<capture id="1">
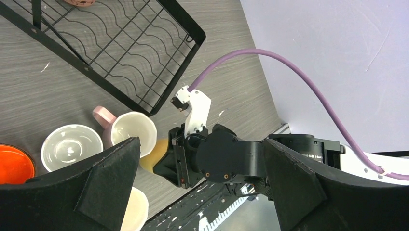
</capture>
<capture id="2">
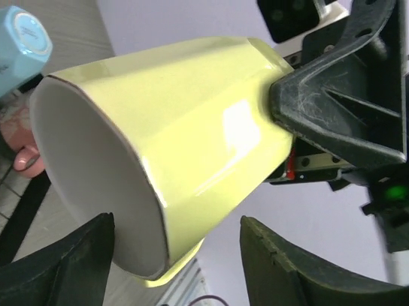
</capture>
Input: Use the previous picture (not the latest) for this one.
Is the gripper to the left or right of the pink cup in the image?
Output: right
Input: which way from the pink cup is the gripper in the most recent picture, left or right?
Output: right
